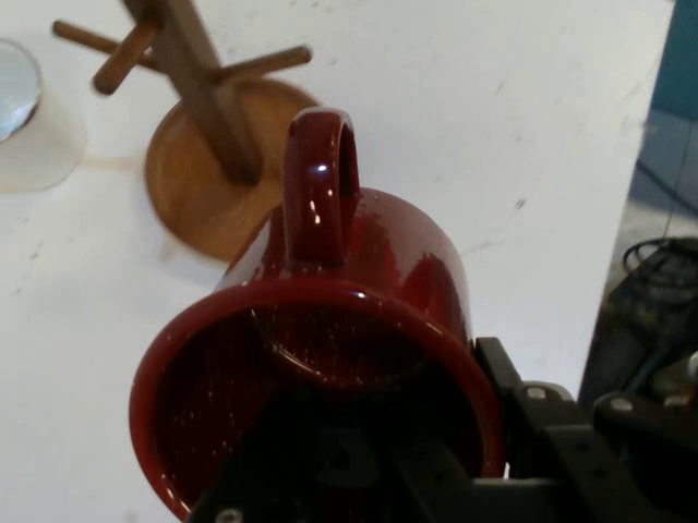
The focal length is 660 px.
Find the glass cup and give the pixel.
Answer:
(27,114)

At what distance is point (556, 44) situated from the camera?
51.9 cm

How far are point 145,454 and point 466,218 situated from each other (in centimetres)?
36.2

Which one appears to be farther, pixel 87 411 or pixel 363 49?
pixel 363 49

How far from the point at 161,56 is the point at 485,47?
289 mm

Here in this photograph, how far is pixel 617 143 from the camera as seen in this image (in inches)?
19.38

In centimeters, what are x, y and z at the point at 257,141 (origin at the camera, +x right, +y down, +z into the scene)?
(-6.8, -8.9, 48.7)

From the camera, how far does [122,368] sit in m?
0.466

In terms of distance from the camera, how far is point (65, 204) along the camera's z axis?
1.667ft

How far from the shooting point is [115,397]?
46.1cm

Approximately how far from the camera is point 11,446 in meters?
0.456

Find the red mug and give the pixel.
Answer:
[328, 361]

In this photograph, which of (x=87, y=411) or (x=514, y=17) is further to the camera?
(x=514, y=17)

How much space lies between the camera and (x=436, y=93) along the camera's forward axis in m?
0.514

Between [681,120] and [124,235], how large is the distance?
4.187 ft

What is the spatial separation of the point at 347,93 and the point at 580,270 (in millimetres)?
222

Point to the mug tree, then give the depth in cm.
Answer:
(208, 143), 42.2 cm

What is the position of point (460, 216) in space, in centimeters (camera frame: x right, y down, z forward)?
(8.1, -3.3, 48.3)

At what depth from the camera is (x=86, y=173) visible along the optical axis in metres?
0.515
